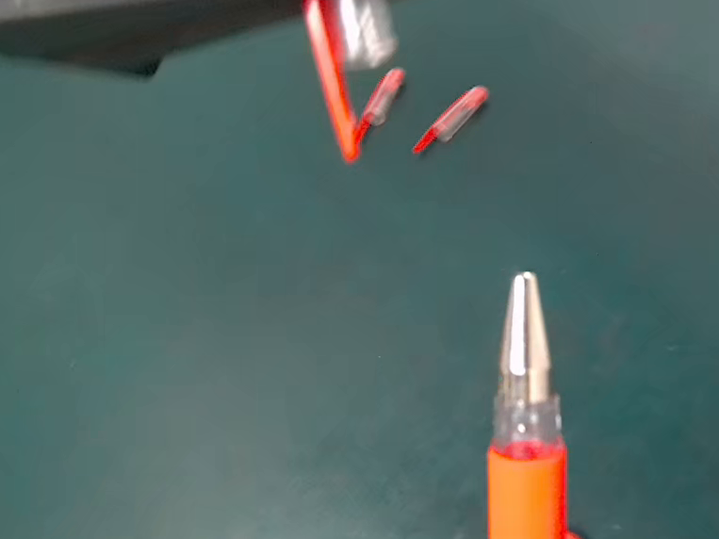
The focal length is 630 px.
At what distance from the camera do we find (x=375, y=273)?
0.321 m

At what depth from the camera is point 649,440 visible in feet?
0.761

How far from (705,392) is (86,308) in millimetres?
307

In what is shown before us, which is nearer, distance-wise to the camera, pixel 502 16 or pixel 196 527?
pixel 196 527

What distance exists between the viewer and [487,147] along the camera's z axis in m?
0.340

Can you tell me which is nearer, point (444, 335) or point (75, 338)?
point (444, 335)

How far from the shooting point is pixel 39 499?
0.319 m

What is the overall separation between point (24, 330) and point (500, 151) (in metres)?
0.261

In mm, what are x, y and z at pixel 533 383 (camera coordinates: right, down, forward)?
(23, 14, 81)

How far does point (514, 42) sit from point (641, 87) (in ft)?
0.285

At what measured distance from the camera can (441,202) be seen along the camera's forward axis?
33.1 cm

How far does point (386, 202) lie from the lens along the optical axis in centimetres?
34.3

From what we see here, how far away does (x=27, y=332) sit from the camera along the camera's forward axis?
377 millimetres

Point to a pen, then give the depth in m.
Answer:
[527, 465], 0.076 m

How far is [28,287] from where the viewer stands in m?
0.395

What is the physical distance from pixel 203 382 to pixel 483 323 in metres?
0.133

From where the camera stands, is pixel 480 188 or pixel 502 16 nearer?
pixel 480 188

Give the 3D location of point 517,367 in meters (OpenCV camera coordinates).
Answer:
(0.022, 0.012, 0.083)
